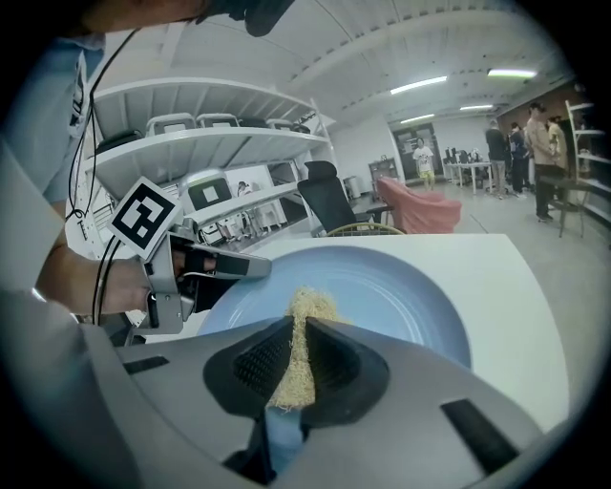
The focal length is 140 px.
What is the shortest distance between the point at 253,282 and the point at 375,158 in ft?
18.007

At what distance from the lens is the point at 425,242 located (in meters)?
0.253

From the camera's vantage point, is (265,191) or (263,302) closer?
(263,302)

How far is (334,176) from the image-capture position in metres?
1.126

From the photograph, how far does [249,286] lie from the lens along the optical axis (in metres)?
0.197

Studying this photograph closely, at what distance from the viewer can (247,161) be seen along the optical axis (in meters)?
1.275

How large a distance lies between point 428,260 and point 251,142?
3.949ft

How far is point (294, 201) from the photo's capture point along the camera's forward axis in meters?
4.372

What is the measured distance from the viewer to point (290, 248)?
0.528m

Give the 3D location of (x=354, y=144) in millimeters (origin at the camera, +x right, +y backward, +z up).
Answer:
(1754, -4128, 3484)

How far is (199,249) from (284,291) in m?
0.123

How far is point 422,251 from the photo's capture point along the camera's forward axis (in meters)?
0.235

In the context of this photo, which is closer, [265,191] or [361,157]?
[265,191]

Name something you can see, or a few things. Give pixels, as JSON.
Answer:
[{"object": "plate", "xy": [391, 282]}, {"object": "sponge", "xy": [298, 329]}]

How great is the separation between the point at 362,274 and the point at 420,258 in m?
0.168

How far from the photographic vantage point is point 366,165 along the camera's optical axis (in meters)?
4.314

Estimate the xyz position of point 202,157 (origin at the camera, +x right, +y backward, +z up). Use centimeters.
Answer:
(-70.3, -79.3, 63.5)

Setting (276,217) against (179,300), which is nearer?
(179,300)
